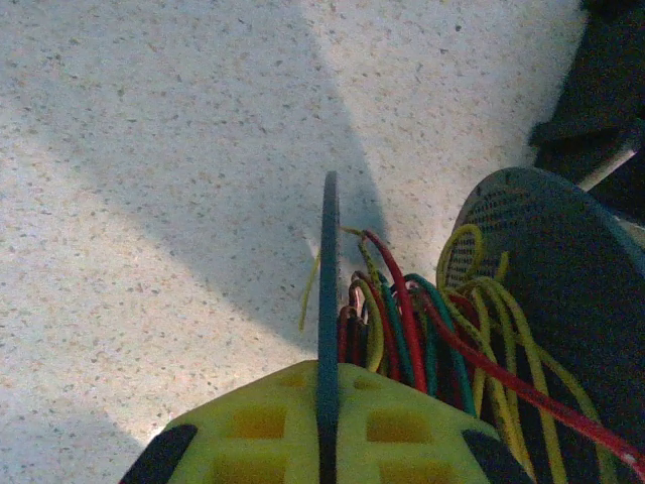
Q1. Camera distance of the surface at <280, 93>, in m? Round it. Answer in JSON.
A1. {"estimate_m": 0.23}

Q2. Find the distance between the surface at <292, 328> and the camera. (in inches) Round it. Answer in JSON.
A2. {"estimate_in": 10}

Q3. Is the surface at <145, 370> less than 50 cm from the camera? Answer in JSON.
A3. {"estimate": true}

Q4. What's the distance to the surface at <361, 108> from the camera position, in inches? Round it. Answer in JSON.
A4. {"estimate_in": 9}

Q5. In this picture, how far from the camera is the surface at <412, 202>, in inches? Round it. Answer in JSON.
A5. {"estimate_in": 10}

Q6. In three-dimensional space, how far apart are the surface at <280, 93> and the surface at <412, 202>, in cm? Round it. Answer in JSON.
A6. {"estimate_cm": 10}

